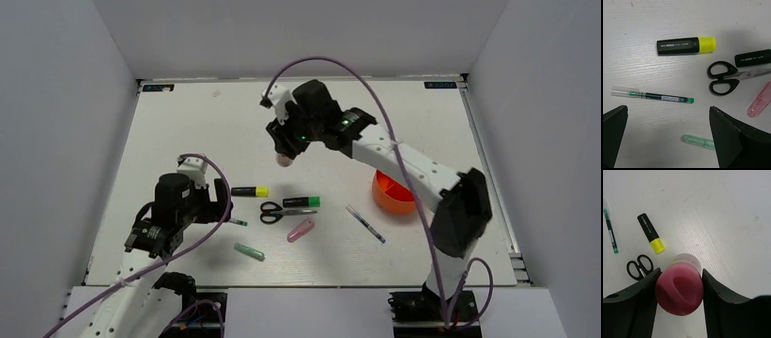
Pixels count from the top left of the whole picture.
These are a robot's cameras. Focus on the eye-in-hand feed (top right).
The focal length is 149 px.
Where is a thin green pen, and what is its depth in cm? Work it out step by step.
Position in the image: (652, 95)
Edge pixels: (611, 90), (693, 99)
Span in pixels = sqrt((693 - 611)^2 + (99 - 90)^2) = 82 px
True span: about 14.2 cm
Depth = focal length * true span / span in pixels = 149 * 14.2 / 82 = 25.8 cm
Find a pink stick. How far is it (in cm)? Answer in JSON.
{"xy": [763, 99], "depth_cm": 28.9}
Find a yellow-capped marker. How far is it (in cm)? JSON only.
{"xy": [686, 45], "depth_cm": 25.6}
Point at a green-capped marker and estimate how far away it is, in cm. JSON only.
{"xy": [760, 57], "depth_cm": 28.5}
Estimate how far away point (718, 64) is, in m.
0.282
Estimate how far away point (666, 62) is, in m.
0.264
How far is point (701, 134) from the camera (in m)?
0.276
